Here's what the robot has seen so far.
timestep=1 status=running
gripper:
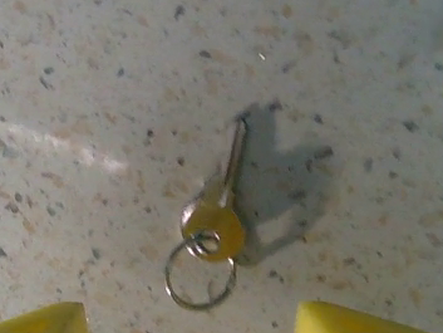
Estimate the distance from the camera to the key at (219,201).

4.0 in.

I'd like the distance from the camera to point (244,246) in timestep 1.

4.1 in.

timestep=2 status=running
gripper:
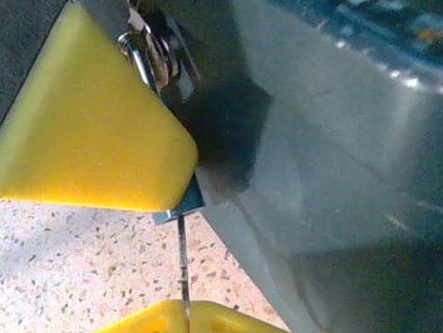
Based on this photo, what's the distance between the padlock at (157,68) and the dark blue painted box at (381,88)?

2.6 in.

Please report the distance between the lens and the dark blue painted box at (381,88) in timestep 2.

2.1 in.

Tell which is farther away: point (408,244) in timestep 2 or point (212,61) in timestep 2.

Point (212,61) in timestep 2.

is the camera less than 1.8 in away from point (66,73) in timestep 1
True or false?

False.

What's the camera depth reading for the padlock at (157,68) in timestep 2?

4.4 in.

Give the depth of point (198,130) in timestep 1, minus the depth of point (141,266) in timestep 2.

-3.8 in.

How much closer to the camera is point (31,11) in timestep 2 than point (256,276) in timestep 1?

1.2 in.

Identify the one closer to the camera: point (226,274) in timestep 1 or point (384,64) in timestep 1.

Point (384,64) in timestep 1.

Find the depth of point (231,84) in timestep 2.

3.8 in.

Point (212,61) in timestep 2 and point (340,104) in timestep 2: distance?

1.7 in.

